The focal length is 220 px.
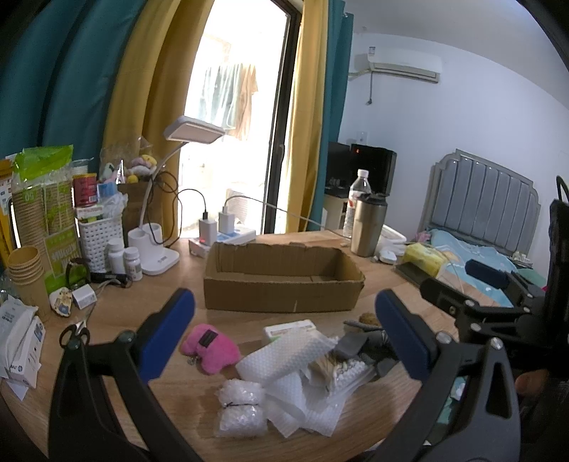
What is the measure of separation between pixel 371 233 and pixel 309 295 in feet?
1.026

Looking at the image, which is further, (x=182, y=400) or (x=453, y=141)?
(x=453, y=141)

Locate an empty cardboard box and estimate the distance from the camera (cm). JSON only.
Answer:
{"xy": [284, 284], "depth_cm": 30.6}

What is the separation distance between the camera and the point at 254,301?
12.60 inches

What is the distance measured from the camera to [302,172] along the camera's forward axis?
1.165 metres

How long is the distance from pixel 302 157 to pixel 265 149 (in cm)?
38.2

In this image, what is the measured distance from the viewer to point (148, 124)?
1.639 ft

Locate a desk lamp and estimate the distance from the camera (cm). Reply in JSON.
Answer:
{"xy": [157, 249], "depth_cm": 42.6}

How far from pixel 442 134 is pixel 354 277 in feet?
7.306

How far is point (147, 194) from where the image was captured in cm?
38.9

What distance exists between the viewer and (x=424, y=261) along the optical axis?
493mm

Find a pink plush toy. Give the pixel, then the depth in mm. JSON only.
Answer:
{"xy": [209, 350], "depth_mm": 223}

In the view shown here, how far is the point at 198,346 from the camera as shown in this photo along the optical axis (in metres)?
0.228

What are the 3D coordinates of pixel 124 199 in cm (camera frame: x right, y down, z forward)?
(-34.0, -6.5, 37.6)

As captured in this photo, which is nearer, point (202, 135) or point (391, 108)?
point (202, 135)

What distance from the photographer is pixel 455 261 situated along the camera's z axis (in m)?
1.084

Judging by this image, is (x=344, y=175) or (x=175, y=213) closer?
(x=175, y=213)

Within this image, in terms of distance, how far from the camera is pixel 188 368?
21.3 centimetres

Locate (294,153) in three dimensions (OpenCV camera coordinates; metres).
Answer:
(0.062, -0.409, 1.121)

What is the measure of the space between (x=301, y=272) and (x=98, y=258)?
426 mm
